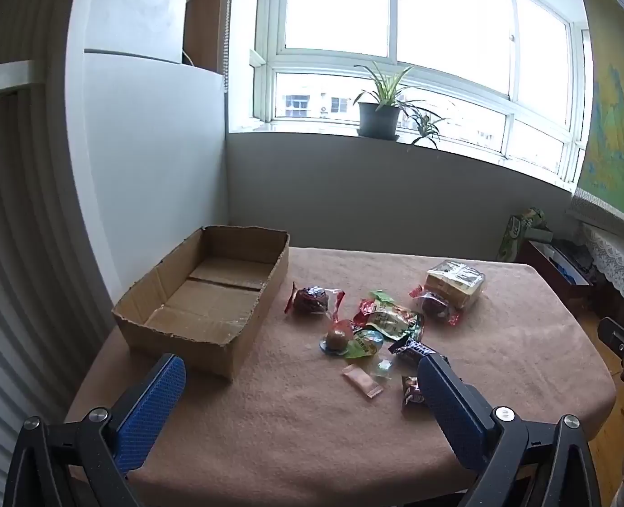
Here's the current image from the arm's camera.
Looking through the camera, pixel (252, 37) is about 45.1 in away.
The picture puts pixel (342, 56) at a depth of 49.9 in.
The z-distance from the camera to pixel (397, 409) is 9.6 in.
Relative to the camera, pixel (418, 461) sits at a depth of 7.5 in.
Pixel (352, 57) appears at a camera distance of 50.0 in.
